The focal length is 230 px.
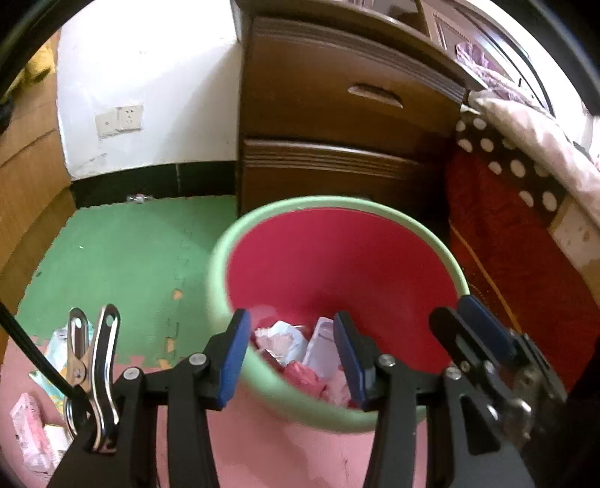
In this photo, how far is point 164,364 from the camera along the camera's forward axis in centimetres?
32.5

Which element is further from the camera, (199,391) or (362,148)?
(362,148)

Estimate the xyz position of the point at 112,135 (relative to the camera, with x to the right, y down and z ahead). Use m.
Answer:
(-0.563, -0.384, 0.488)

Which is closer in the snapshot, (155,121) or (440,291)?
(440,291)

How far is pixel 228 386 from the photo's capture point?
7.2 cm

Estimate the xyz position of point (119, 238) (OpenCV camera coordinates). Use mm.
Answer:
(-486, -53, 523)

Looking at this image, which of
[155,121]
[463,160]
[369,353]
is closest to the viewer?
[369,353]

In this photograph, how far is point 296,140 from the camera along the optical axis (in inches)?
12.29

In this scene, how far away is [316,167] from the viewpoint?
1.133 feet

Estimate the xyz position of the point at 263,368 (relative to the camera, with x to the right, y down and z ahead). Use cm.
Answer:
(-1.4, 6.0, 11.3)

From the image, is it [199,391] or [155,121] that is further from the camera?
[155,121]

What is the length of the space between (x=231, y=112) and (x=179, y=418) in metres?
0.699

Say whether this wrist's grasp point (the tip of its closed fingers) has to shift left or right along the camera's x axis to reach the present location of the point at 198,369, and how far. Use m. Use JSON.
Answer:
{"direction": "left", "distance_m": 0.032}

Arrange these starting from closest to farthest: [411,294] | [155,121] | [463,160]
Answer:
1. [411,294]
2. [463,160]
3. [155,121]

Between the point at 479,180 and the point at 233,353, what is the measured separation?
0.450 m

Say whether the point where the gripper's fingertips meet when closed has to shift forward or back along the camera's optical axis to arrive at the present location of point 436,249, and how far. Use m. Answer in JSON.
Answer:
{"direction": "forward", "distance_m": 0.092}

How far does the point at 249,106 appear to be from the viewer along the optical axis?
25.9cm

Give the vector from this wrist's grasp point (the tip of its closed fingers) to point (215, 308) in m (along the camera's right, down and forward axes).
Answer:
(-0.046, -0.003, 0.004)

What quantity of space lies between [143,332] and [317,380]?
0.328 m

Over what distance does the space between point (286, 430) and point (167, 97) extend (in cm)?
82.6

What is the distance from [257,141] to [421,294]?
303 millimetres

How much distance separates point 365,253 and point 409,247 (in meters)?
0.064

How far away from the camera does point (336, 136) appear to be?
313 millimetres

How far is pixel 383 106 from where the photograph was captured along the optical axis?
0.280 m

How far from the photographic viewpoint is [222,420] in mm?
278

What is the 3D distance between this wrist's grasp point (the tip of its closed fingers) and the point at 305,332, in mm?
265

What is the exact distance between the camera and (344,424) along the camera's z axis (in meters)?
0.102
